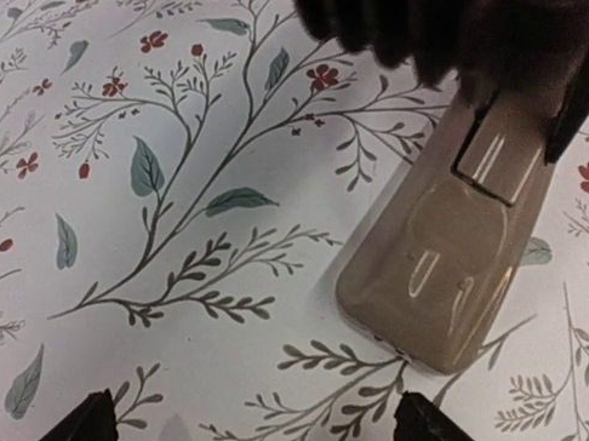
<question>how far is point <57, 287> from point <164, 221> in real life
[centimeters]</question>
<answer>5.1 cm.</answer>
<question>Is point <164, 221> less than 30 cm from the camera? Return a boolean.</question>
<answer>True</answer>
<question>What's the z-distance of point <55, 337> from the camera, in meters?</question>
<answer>0.133 m.</answer>
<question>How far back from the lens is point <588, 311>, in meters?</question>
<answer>0.127 m.</answer>
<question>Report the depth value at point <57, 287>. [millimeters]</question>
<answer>141 mm.</answer>
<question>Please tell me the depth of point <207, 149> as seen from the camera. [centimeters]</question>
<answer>16.5 cm.</answer>
